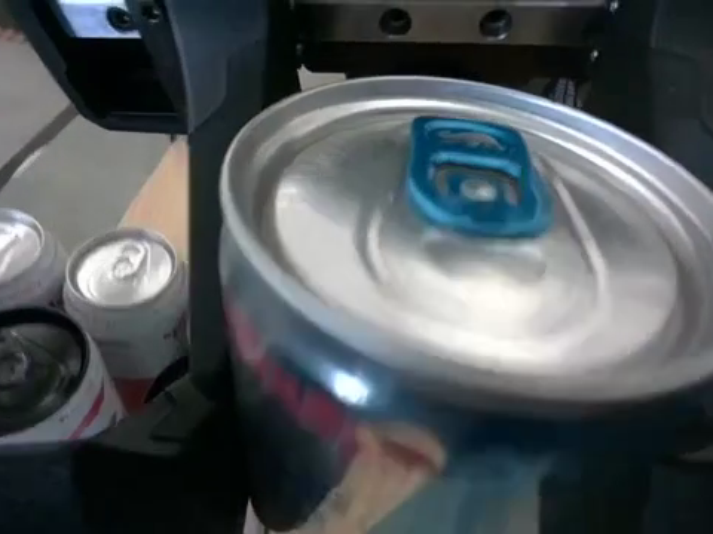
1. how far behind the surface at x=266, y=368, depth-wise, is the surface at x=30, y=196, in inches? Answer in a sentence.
How much farther the surface at x=30, y=196 is than the surface at x=266, y=368 from the camera: 65.1 in.
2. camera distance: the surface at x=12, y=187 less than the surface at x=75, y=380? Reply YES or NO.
NO
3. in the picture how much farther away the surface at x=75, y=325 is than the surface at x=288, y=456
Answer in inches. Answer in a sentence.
The distance from the camera to the surface at x=75, y=325 exceeds that to the surface at x=288, y=456 by 4.7 in.
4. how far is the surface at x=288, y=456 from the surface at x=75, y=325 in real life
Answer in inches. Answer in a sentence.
The surface at x=288, y=456 lies at a distance from the surface at x=75, y=325 of about 6.1 in.
